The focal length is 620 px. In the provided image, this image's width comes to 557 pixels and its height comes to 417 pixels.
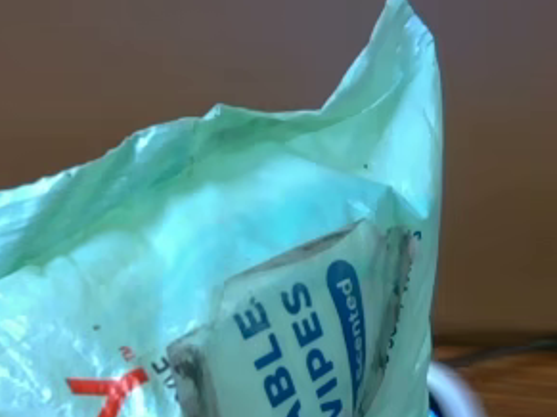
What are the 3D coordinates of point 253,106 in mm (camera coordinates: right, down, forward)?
(-8, -34, 210)

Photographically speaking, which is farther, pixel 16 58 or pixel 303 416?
pixel 16 58

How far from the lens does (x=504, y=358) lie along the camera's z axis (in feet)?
0.916

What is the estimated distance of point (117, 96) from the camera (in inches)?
8.45

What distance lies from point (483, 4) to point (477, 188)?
0.069 meters

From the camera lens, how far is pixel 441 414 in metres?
0.173

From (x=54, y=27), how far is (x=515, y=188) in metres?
0.162

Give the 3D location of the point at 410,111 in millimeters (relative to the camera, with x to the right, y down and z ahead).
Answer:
(19, -14, 93)

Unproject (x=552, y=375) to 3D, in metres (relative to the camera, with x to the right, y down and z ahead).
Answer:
(0.122, 0.075, 0.271)

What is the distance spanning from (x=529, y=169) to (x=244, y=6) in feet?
0.356

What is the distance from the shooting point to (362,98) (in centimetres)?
9.2

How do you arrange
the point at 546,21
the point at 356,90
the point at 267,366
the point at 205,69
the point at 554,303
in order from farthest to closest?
1. the point at 554,303
2. the point at 205,69
3. the point at 546,21
4. the point at 356,90
5. the point at 267,366

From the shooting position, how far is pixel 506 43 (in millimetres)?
181

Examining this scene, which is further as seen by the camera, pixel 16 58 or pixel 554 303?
pixel 554 303

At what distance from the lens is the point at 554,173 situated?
211mm

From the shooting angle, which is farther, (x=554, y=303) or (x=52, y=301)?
(x=554, y=303)

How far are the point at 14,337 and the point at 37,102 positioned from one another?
0.576 ft

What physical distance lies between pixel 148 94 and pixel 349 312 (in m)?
0.166

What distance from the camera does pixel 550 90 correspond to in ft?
0.623

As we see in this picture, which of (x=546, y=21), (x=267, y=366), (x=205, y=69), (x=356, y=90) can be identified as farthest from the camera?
(x=205, y=69)

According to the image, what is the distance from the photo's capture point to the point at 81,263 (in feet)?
0.223

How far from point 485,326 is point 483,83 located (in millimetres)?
128

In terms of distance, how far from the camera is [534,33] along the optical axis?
7.00 inches
